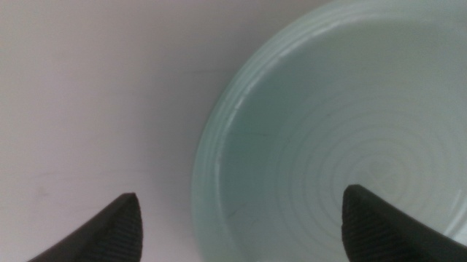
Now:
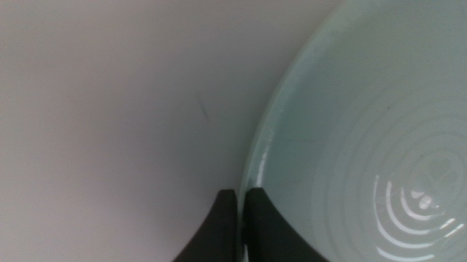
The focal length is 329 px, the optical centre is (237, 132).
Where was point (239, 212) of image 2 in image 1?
on the gripper
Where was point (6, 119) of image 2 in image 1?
out of view
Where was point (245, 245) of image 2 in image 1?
on the gripper
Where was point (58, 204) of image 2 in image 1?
out of view
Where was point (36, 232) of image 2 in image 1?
out of view
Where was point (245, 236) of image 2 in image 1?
on the gripper
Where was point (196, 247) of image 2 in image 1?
on the gripper
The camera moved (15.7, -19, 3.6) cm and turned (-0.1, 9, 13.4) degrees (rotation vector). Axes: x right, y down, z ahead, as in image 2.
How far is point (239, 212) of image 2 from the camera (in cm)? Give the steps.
In image 1: it moves with the camera, so can't triangulate
Depth by eye ≈ 11.7 cm
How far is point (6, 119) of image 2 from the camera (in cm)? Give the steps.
In image 1: out of view, so can't triangulate
Depth by eye ≈ 10.6 cm
